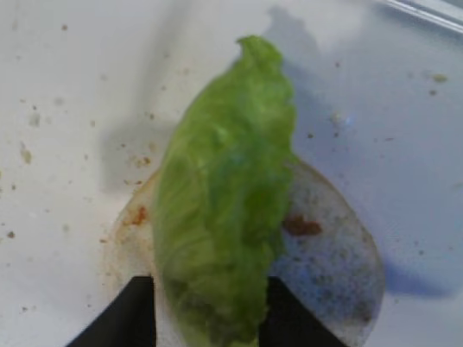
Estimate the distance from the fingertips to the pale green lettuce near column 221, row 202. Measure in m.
roughly 0.036 m

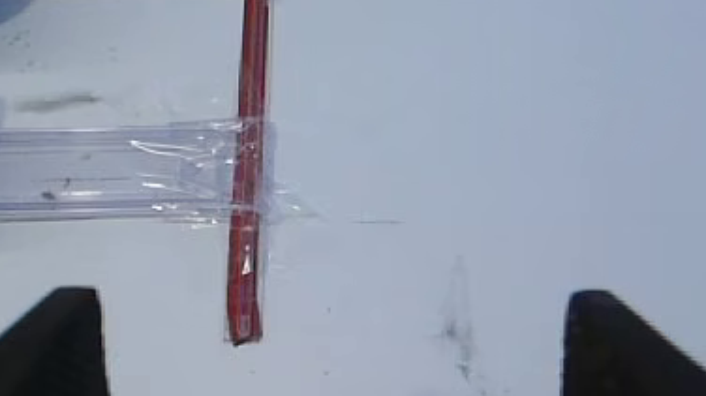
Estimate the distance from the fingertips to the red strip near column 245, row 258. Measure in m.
roughly 0.201 m

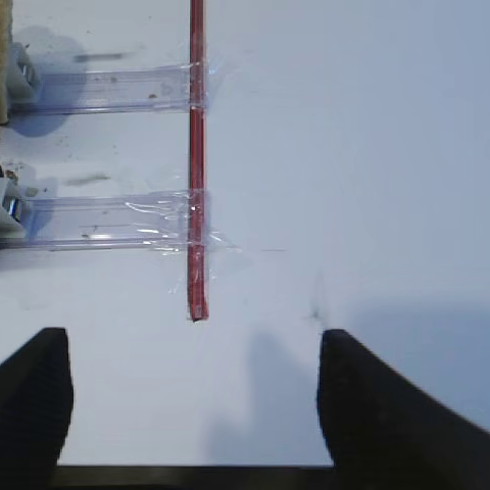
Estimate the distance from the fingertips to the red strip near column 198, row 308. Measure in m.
roughly 0.176 m

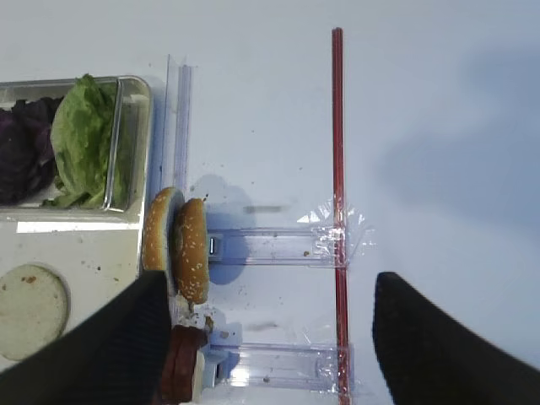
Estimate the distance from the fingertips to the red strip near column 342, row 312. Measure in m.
roughly 0.283 m

